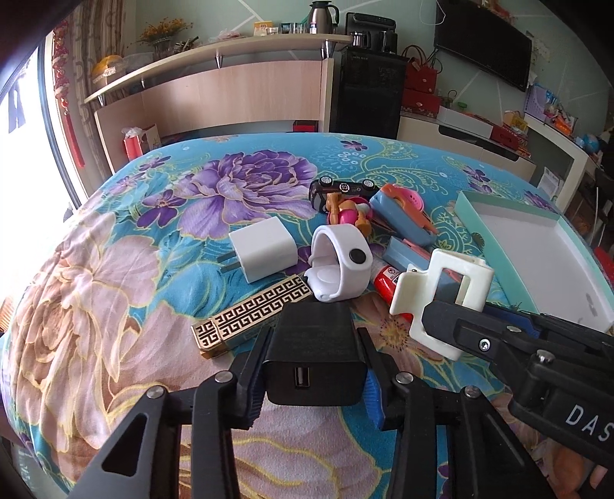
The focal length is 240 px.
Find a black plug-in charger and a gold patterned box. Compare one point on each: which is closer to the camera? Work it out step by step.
Black plug-in charger: pixel (314, 361), depth ≈ 8.4 cm
Gold patterned box: pixel (235, 324), depth ≈ 13.6 cm
Compare the depths: 8.4 < 13.6
Answer: black plug-in charger
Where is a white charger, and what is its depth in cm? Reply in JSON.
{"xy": [265, 248], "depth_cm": 16.3}
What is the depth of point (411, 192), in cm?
25.6
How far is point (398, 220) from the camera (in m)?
0.190
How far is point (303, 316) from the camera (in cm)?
11.8
